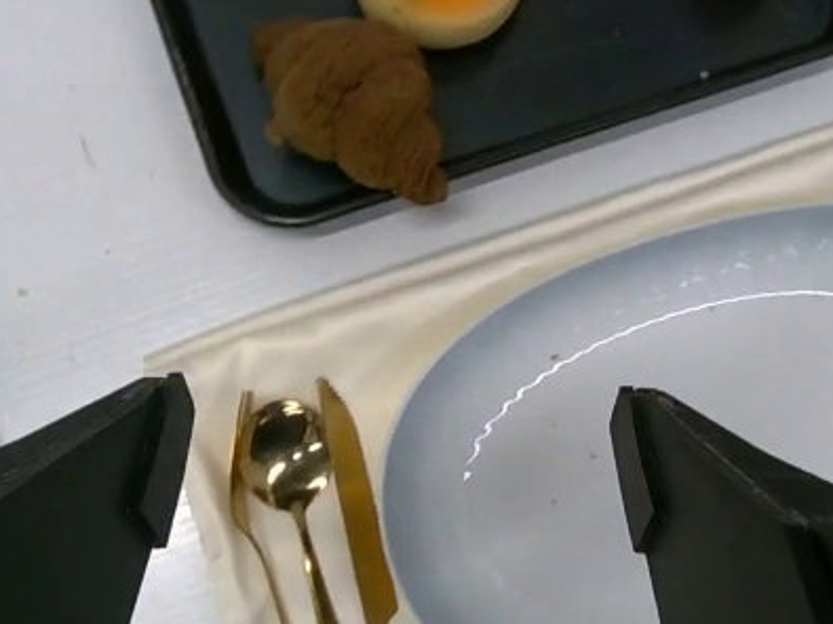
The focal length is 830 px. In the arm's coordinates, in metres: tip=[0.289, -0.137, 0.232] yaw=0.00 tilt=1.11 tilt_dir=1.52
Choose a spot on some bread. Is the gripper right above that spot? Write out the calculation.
Bread: pixel (353, 100)
Where the gripper would land: (366, 460)
Error right in the image ~ -0.011 m
Error up in the image ~ 0.140 m
Image right, in the arm's axes = (cos(yaw), sin(yaw)) = (cos(0.00), sin(0.00)) = (1.000, 0.000)
Image up, in the arm's axes = (-sin(yaw), cos(yaw)) = (0.000, 1.000)
Move = error right * image right + error up * image up = -0.011 * (1.000, 0.000) + 0.140 * (0.000, 1.000) = (-0.011, 0.140) m
New position = tip + move = (0.289, -0.137) + (-0.011, 0.140) = (0.278, 0.003) m
Distance to move = sqrt((-0.011)**2 + 0.140**2) = 0.140 m
Lined up (within 0.02 m)? 0.140 >= 0.02, so no
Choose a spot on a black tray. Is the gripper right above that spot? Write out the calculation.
Black tray: pixel (642, 9)
Where the gripper would land: (366, 460)
Error right in the image ~ 0.131 m
Error up in the image ~ 0.224 m
Image right, in the arm's axes = (cos(yaw), sin(yaw)) = (cos(0.00), sin(0.00)) = (1.000, 0.000)
Image up, in the arm's axes = (-sin(yaw), cos(yaw)) = (0.000, 1.000)
Move = error right * image right + error up * image up = 0.131 * (1.000, 0.000) + 0.224 * (0.000, 1.000) = (0.131, 0.224) m
New position = tip + move = (0.289, -0.137) + (0.131, 0.224) = (0.420, 0.087) m
Distance to move = sqrt(0.131**2 + 0.224**2) = 0.259 m
Lined up (within 0.02 m)? 0.259 >= 0.02, so no
